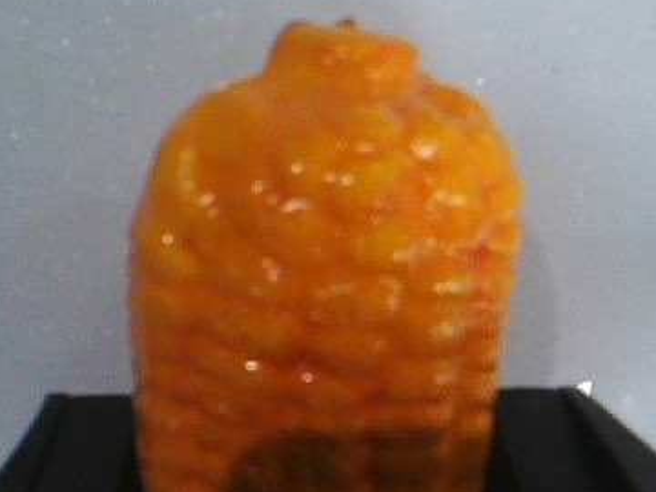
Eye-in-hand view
Q: Is it the spot at (502, 215) or the spot at (123, 330) that's closer to the camera?
A: The spot at (502, 215)
Q: Less than 300 millimetres from the camera: is that where the spot at (556, 55) is? True or false?
A: True
Q: Tell me the distance from the viewpoint to the spot at (99, 405).
A: 107 millimetres
Q: From the spot at (502, 215), how far is the spot at (24, 186)?
A: 70 millimetres
Q: Estimate how far the spot at (123, 330) lies from the spot at (556, 55) in the physical scene.
A: 73 millimetres
Q: What distance separates the spot at (53, 205) from the camera?
A: 127 millimetres
